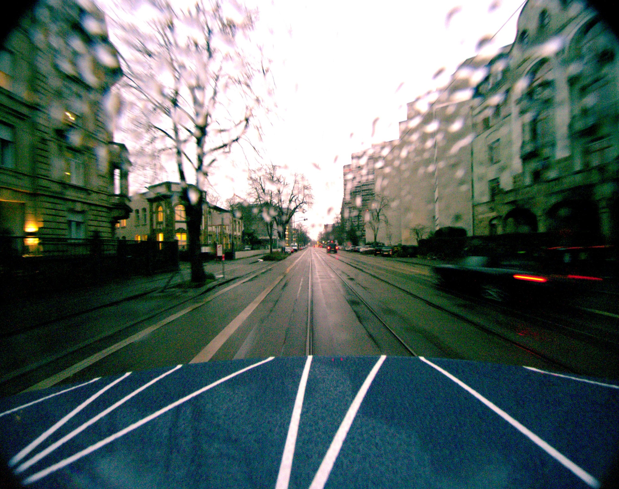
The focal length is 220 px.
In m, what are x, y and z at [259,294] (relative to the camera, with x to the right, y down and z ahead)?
(-1.86, 1.72, 7.88)

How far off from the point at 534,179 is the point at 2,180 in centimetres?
3251

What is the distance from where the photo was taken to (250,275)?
13.2 m

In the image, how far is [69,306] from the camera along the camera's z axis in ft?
21.1

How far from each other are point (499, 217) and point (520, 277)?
53.5ft

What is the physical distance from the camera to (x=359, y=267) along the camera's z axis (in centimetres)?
1539

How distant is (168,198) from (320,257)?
64.9 ft

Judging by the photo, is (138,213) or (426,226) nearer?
(138,213)

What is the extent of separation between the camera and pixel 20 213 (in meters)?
11.6

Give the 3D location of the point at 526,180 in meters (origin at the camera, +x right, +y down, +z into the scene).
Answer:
(16.60, -5.10, 16.71)

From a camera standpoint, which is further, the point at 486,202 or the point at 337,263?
the point at 486,202

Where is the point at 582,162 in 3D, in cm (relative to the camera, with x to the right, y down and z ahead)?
(1665, -513, 1331)

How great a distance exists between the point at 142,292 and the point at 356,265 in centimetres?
1344

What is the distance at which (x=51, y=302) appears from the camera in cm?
680

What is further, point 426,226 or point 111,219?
point 426,226

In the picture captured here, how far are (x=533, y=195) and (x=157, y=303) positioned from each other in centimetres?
2204

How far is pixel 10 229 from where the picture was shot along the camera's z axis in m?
11.6

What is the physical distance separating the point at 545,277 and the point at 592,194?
1257 centimetres

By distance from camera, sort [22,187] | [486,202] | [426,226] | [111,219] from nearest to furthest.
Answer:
[22,187]
[111,219]
[486,202]
[426,226]

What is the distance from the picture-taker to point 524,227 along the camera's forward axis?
55.3 feet

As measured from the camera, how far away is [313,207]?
37829 mm

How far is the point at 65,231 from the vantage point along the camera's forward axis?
13087 mm

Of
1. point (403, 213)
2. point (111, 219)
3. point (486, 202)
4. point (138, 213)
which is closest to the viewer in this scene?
point (111, 219)
